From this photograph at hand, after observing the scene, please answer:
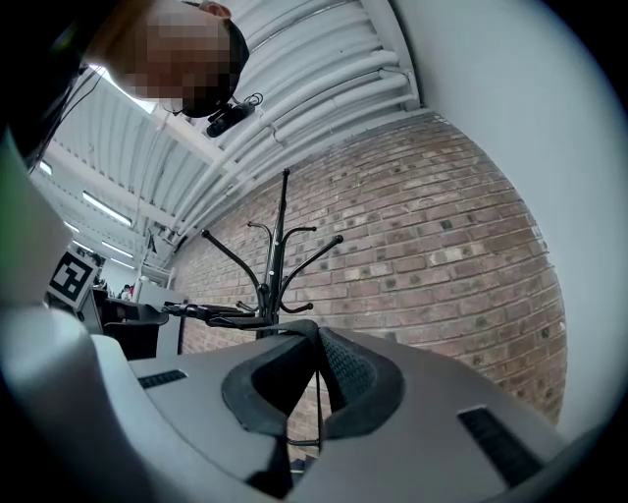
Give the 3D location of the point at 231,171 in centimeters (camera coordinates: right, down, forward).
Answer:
(-80.2, -75.0, 116.5)

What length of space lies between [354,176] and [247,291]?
35.85 inches

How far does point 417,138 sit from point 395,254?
762mm

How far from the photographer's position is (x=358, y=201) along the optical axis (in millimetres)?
681

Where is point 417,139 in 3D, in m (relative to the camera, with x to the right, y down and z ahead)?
(0.588, -0.663, 0.644)

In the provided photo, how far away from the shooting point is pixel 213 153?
118.6 cm

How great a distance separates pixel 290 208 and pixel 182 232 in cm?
224.9

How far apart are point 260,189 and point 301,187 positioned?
581mm

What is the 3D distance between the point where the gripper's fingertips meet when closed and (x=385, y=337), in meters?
0.446

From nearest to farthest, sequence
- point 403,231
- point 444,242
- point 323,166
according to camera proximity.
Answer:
point 444,242 < point 403,231 < point 323,166

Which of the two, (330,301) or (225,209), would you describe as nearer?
(330,301)

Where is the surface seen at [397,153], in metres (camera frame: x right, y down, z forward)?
(0.447, -0.546, 0.675)

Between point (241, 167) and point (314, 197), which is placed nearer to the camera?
point (314, 197)

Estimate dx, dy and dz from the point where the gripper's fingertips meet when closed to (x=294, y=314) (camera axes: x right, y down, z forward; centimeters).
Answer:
(-9.1, 22.1, 50.5)

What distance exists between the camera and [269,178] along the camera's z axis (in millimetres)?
1320

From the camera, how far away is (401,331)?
401 millimetres

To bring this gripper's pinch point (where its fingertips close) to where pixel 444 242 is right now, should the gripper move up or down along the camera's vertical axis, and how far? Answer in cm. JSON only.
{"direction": "up", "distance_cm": 8.8}

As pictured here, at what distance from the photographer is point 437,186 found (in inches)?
19.92

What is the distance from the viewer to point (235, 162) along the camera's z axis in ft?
4.495

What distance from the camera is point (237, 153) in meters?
1.266

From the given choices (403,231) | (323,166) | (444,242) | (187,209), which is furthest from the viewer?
(187,209)

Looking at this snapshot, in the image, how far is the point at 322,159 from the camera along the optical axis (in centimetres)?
99.5

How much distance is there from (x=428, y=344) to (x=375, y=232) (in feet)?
1.451

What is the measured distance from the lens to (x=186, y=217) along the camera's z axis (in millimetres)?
1690

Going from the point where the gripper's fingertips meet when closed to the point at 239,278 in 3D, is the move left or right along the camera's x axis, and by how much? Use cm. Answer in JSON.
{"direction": "left", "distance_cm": 50.9}

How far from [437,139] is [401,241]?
69.3cm

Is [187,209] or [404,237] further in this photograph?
[187,209]
